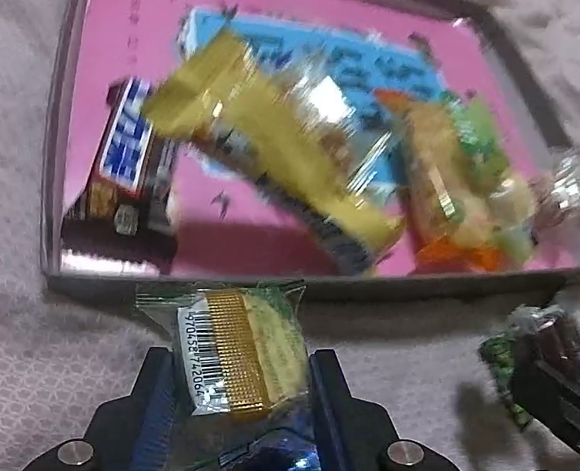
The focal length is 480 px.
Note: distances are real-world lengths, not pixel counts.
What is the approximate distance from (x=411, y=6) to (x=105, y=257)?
11.46 inches

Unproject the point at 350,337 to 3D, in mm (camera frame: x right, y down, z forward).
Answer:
(25, 40, 185)

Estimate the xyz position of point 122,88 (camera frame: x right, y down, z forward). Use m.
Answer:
(-0.067, -0.060, 0.179)

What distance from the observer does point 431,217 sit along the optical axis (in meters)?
0.20

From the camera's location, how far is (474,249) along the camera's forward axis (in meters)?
0.20

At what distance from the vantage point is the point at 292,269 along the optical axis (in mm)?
188

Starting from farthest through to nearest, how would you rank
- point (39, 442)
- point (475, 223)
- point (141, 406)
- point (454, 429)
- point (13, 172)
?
1. point (475, 223)
2. point (454, 429)
3. point (13, 172)
4. point (39, 442)
5. point (141, 406)

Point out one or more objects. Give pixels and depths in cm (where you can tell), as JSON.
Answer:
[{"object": "long yellow wrapper", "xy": [279, 150], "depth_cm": 14.5}, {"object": "chocolate bar", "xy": [124, 166], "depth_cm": 15.8}, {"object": "clear-wrapped yellow cracker pack", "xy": [243, 359]}]

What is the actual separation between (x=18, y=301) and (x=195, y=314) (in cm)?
5.9

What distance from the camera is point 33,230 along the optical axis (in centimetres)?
15.5

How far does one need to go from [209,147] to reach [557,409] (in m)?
0.15

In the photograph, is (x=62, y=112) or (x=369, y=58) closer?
(x=62, y=112)

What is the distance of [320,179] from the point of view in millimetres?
157

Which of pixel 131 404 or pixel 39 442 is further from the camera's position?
pixel 39 442

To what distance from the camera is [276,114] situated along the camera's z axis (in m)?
0.14

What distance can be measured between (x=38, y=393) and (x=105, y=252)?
0.183 ft

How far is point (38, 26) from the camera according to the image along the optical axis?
7.45 inches

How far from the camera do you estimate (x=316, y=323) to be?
0.18 meters
